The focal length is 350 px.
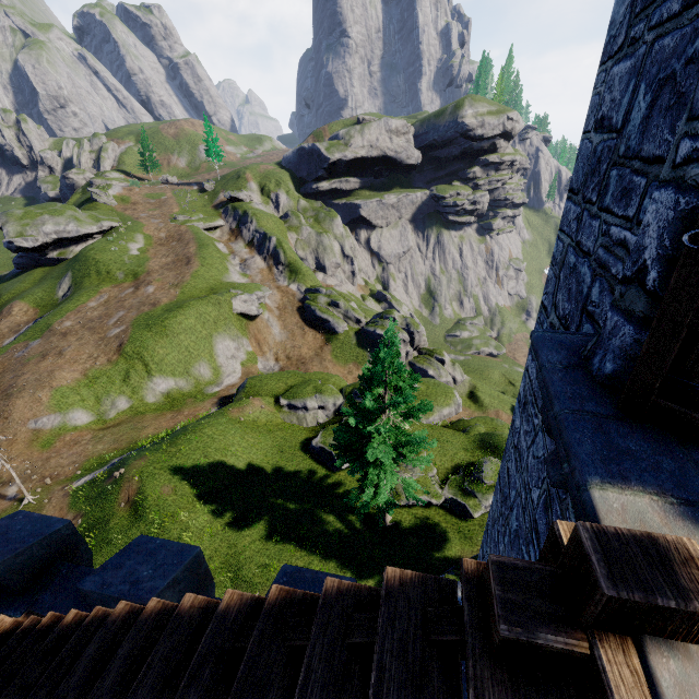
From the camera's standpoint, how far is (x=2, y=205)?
247 ft

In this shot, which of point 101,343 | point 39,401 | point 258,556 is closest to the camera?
point 258,556

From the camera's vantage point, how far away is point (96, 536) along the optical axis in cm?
1919

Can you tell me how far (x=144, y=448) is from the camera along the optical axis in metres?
23.6

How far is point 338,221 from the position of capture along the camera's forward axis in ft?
209

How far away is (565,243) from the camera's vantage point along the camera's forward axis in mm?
4203

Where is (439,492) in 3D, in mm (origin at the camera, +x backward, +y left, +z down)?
(-21766, -5611, 8876)

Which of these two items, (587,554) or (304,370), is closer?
(587,554)

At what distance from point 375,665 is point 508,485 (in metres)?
5.15

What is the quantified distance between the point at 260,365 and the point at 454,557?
27420 millimetres

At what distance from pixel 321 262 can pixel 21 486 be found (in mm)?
48552

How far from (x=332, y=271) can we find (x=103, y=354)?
123 ft

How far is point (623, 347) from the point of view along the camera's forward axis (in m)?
2.10

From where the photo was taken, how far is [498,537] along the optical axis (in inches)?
238

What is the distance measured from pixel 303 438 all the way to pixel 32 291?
138ft

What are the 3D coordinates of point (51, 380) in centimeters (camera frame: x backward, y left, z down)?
(-2934, 2499, 261)

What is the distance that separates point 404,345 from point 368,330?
182 inches

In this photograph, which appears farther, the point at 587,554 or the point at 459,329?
the point at 459,329

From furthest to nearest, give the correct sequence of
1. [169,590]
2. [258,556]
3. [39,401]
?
[39,401], [258,556], [169,590]

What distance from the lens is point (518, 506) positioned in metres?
4.95

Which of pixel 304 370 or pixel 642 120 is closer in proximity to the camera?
pixel 642 120

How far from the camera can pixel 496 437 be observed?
84.4 ft

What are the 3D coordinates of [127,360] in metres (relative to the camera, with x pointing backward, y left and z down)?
(-32.44, 20.63, 1.06)
